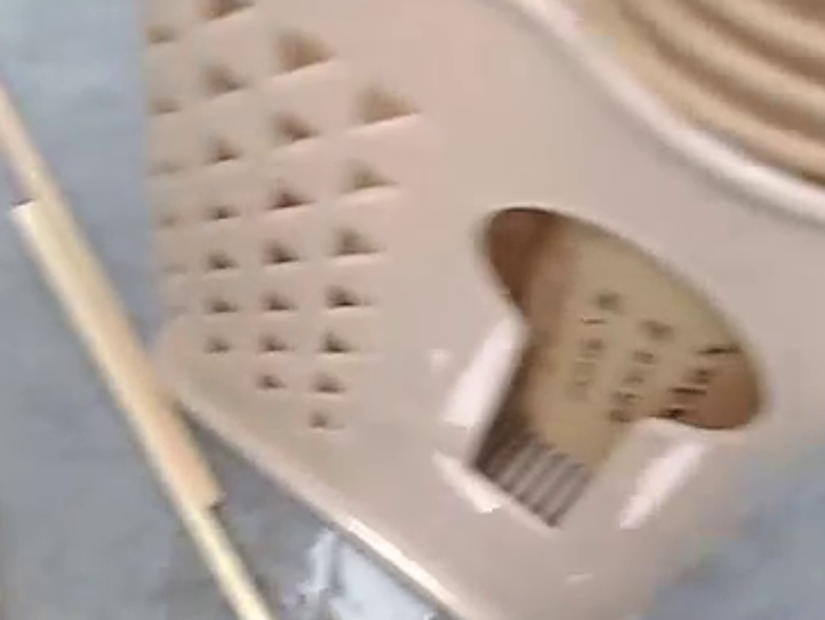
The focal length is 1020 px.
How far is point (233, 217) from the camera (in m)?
0.202
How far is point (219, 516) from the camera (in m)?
0.257
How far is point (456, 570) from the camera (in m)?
0.251
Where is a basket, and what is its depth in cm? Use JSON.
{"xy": [352, 254], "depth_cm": 18.4}
